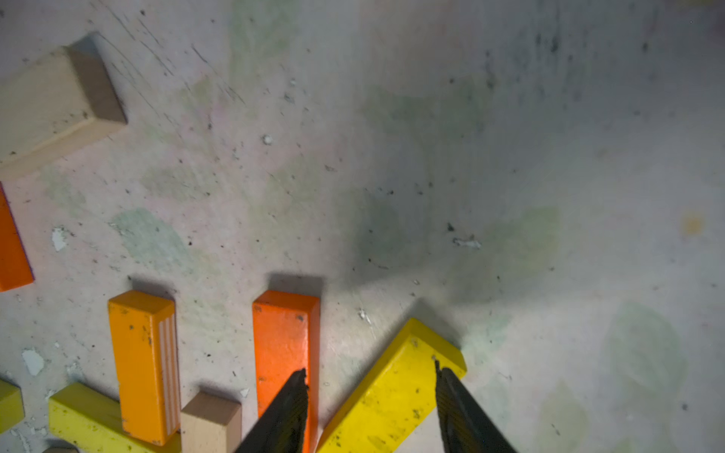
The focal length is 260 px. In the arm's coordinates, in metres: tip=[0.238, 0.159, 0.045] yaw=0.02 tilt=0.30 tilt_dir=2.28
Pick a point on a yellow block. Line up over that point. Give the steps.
Yellow block: pixel (392, 393)
Where the gripper would land: (379, 328)
Gap right in the image ≈ 0.009 m
Gap up in the image ≈ -0.022 m
Image right, in the arm's axes = (cos(yaw), sin(yaw)) = (cos(0.02), sin(0.02)) = (1.000, 0.020)
Image up, in the arm's axes = (-sin(yaw), cos(yaw)) = (-0.020, 1.000)
Move = gap right · image right + gap up · image up = 0.009 · (1.000, 0.020) + (-0.022) · (-0.020, 1.000) = (0.009, -0.022) m
New position = tip + move = (0.238, 0.159) + (0.009, -0.022) = (0.247, 0.137) m
Distance to move = √(0.009² + (-0.022)²) = 0.024 m
Lined up before moving (within 0.02 m)? 0.024 ≥ 0.02, so no
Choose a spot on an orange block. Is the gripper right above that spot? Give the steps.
Orange block: pixel (284, 337)
Where the gripper would land: (379, 328)
Gap right in the image ≈ -0.042 m
Gap up in the image ≈ -0.001 m
Image right, in the arm's axes = (cos(yaw), sin(yaw)) = (cos(0.02), sin(0.02)) = (1.000, 0.020)
Image up, in the arm's axes = (-sin(yaw), cos(yaw)) = (-0.020, 1.000)
Move = gap right · image right + gap up · image up = -0.042 · (1.000, 0.020) + (-0.001) · (-0.020, 1.000) = (-0.042, -0.002) m
New position = tip + move = (0.238, 0.159) + (-0.042, -0.002) = (0.196, 0.157) m
Distance to move = √((-0.042)² + (-0.002)²) = 0.042 m
Lined up (within 0.02 m)? 0.042 ≥ 0.02, so no
